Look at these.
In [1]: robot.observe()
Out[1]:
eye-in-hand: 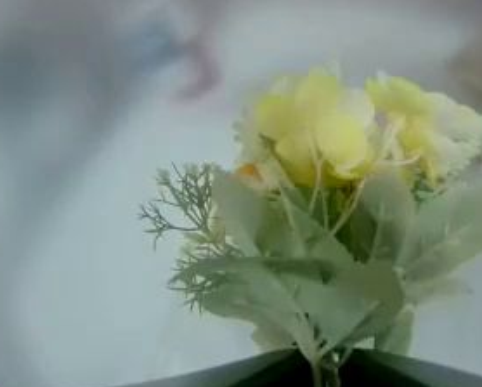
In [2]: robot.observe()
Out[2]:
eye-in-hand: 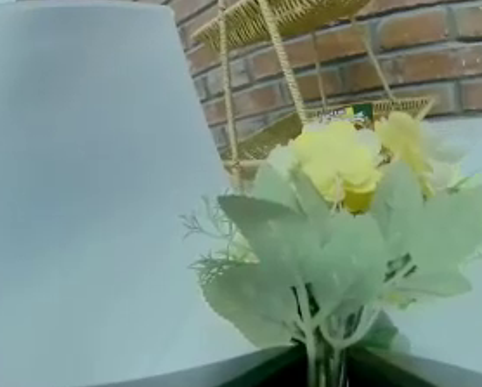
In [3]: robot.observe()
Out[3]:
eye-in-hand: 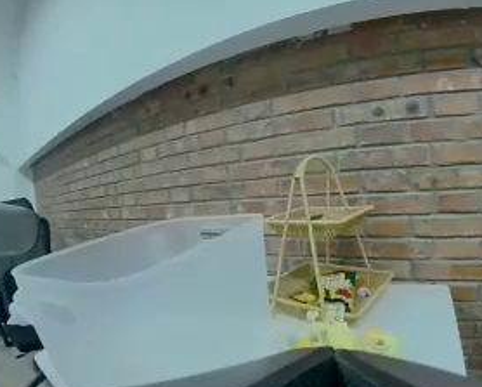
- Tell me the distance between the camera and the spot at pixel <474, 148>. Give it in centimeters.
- 42.0cm
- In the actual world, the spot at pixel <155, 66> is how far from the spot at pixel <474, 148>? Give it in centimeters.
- 92.4cm
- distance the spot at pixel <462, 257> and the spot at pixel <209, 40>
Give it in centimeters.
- 85.4cm
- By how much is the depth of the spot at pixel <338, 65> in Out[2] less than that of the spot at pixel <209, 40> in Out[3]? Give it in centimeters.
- 28.9cm
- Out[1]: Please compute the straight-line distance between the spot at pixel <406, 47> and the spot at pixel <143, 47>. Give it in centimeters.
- 20.8cm
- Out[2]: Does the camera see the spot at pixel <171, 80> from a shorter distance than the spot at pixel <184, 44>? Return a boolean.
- true
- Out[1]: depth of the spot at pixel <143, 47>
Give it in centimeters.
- 21.8cm
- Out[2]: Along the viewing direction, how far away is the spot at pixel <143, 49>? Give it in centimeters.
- 21.1cm
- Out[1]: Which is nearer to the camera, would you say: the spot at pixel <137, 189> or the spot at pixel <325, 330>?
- the spot at pixel <325, 330>
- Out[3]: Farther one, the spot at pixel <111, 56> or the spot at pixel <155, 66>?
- the spot at pixel <111, 56>
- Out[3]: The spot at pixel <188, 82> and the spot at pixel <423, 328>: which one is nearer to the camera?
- the spot at pixel <423, 328>
